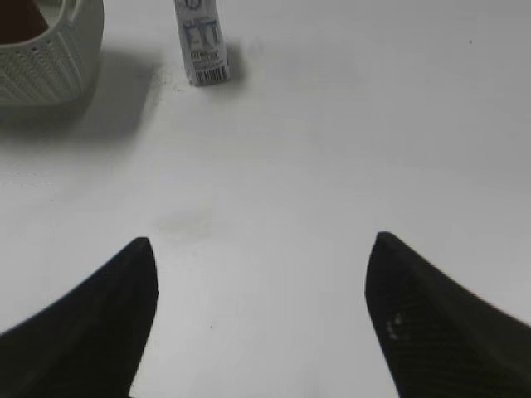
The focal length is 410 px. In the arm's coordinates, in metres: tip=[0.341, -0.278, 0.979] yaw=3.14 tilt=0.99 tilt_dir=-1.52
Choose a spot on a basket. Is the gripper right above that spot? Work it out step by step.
Basket: pixel (48, 70)
Spot straight below the gripper: (283, 371)
Error right in the picture ≈ -0.184 m
Error up in the picture ≈ 0.225 m
Picture right, in the arm's axes = (cos(yaw), sin(yaw)) = (cos(3.14), sin(3.14)) = (-1.000, 0.002)
Picture up, in the arm's axes = (-sin(yaw), cos(yaw)) = (-0.002, -1.000)
Move = error right × picture right + error up × picture up = -0.184 × (-1.000, 0.002) + 0.225 × (-0.002, -1.000) = (0.184, -0.225) m
New position = tip + move = (0.341, -0.278) + (0.184, -0.225) = (0.525, -0.503) m
Length of the move = √(0.184² + (-0.225)²) = 0.291 m
Lined up (within 0.02 m)? 0.291 ≥ 0.02, so no
